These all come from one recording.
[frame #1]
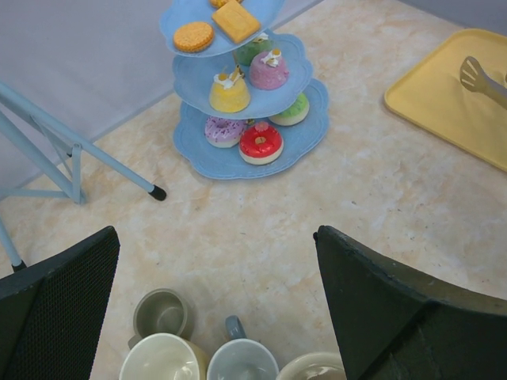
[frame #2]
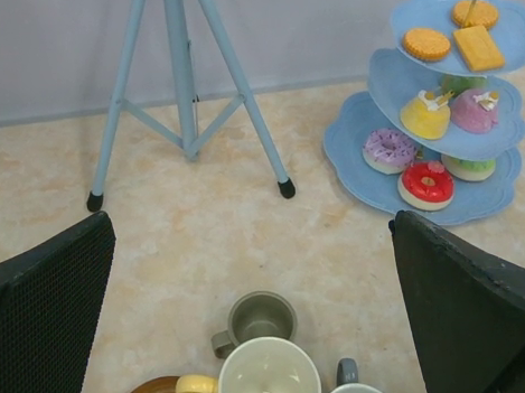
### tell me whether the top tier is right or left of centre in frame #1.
left

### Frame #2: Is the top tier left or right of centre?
right

